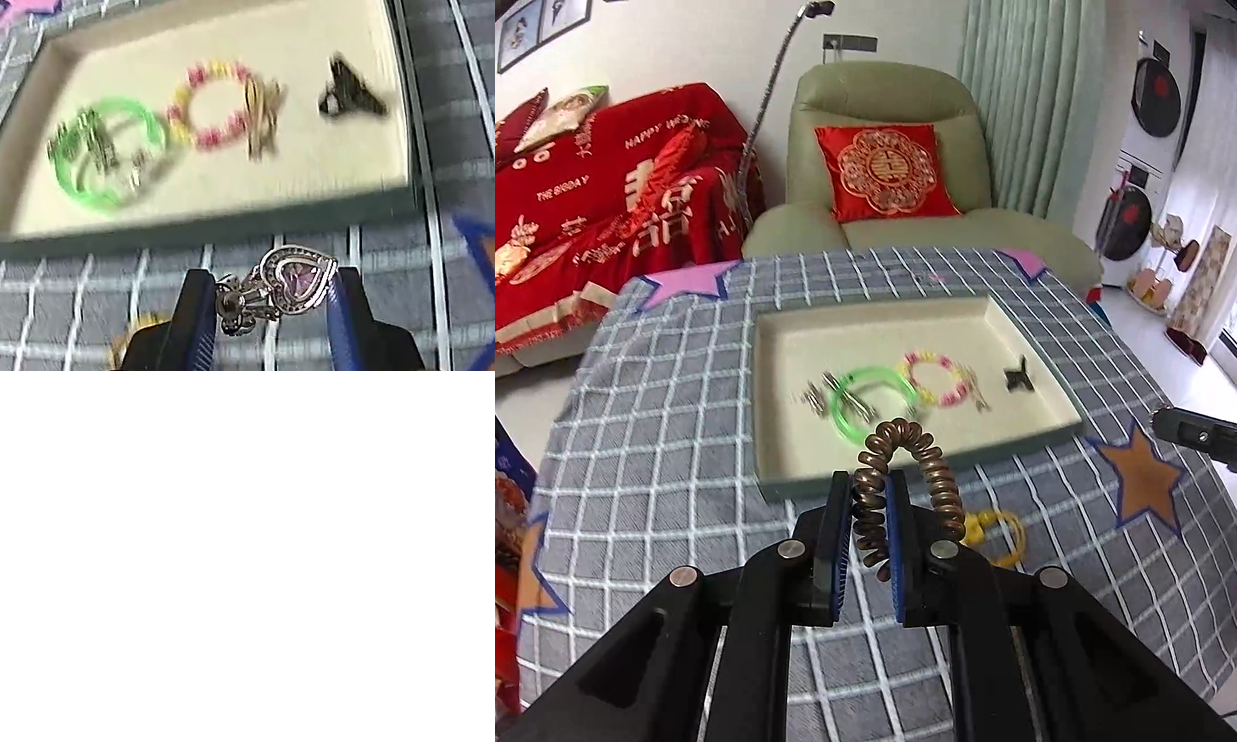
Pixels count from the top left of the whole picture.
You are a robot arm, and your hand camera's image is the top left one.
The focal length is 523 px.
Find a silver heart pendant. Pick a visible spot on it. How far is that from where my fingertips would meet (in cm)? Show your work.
Where the fingertips would meet: at (272, 299), depth ≈ 12.9 cm
Silver heart pendant: at (283, 290), depth ≈ 13.0 cm
Ahead = object depth - fingertip depth = 13.0 - 12.9 = 0.1 cm
Right of the fingertips ≈ 0.3 cm
Down from the fingertips ≈ -0.2 cm
Straight-line distance = √(ahead² + right² + down²) = √(0.1² + 0.3² + (-0.2)²) = 0.4 cm
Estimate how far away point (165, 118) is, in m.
0.349
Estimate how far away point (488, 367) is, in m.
0.192
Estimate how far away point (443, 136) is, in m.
0.272
